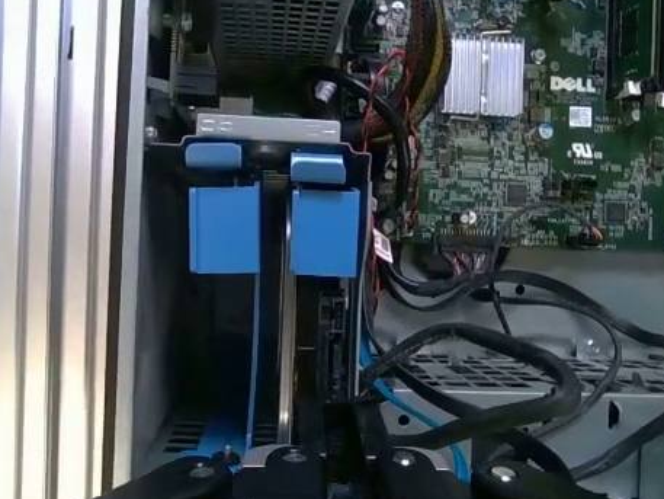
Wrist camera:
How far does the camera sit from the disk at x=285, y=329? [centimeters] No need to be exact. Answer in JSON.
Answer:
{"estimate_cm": 18}
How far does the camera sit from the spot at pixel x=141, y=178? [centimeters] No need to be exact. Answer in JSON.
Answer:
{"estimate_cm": 16}
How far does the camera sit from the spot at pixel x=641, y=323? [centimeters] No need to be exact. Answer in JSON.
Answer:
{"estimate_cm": 35}
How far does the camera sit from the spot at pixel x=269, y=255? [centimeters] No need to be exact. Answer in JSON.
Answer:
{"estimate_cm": 19}
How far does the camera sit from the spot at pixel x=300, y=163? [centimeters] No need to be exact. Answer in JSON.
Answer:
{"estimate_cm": 17}
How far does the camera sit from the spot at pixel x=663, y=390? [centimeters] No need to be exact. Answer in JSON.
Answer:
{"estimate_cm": 26}
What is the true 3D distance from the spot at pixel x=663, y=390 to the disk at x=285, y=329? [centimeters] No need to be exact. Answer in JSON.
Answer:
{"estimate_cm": 18}
